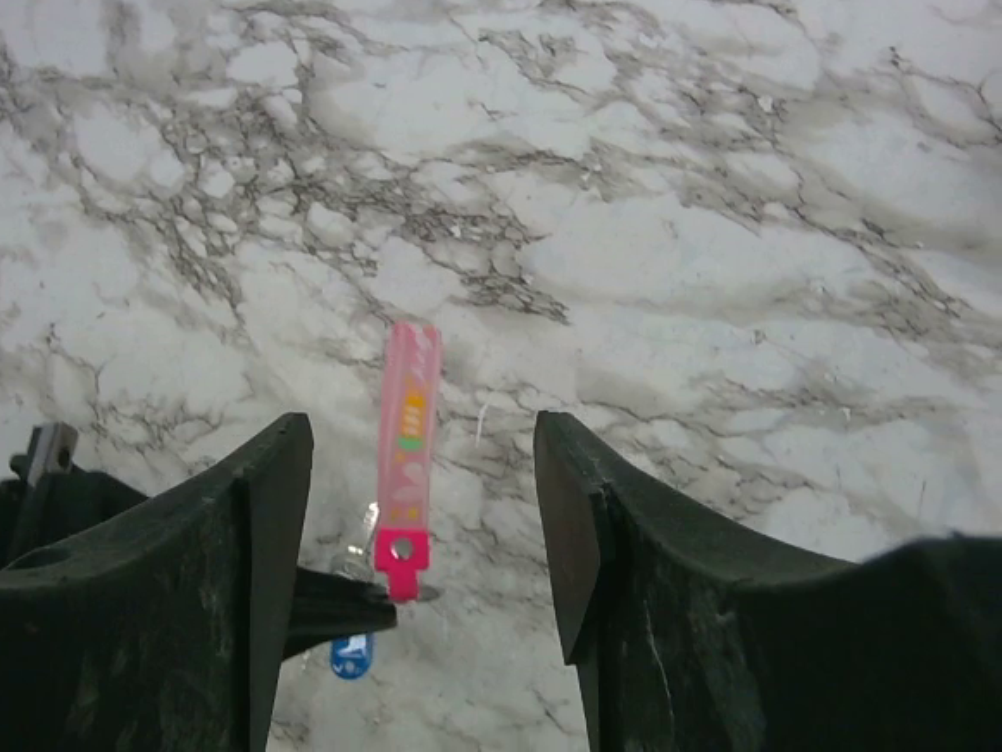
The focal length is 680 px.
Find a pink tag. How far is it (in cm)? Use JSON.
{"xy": [402, 388], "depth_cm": 25.5}
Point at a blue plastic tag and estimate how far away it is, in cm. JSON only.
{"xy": [352, 652], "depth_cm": 35.2}
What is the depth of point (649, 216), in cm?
40.4
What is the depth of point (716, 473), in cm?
35.4
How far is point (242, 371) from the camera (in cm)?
41.7
